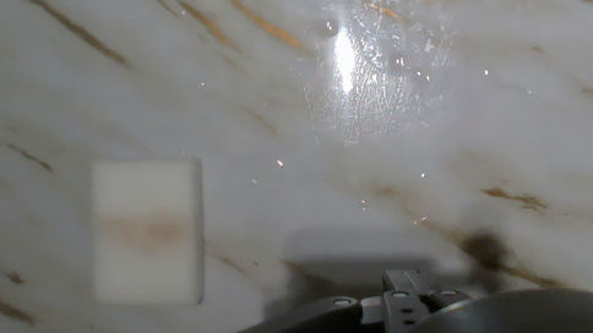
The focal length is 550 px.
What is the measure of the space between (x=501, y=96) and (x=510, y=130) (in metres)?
0.02

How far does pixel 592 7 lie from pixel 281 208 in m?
0.25

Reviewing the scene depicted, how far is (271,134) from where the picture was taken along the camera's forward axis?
390 millimetres

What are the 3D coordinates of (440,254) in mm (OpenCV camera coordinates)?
(100, 61, 384)

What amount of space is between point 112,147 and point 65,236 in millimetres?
72

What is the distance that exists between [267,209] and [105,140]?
0.12 m

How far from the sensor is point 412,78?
0.38 metres

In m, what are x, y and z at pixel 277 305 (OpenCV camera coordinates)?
(-0.013, 0.098, 0.393)

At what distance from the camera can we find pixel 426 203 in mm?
384

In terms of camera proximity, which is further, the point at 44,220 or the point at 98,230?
the point at 44,220

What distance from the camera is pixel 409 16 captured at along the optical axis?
0.38 m

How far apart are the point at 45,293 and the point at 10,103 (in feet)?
0.45

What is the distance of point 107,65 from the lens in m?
0.40

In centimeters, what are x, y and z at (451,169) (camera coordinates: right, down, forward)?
(10.8, 0.2, 38.2)

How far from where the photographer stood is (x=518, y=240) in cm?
38.0

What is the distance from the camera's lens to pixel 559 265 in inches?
14.91

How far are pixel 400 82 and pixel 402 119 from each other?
0.03 meters

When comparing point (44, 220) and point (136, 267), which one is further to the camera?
point (44, 220)

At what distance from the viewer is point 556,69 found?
1.229 ft

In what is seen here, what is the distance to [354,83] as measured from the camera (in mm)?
385
